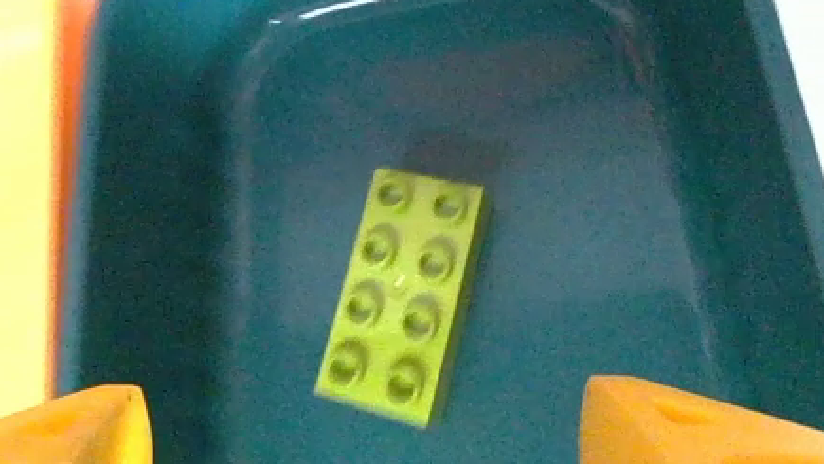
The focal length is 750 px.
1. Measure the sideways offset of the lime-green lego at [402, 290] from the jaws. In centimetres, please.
Estimate: 1.3 cm to the right.
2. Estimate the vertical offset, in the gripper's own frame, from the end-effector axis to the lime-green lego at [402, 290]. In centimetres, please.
The up/down offset of the lime-green lego at [402, 290] from the tool axis, in gripper coordinates, is 5.1 cm down.
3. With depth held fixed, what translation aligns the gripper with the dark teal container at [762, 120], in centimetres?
Jog 8.5 cm to the right and 0.8 cm up.
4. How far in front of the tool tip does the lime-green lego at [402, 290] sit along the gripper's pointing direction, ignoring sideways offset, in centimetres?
Roughly 9.4 cm.
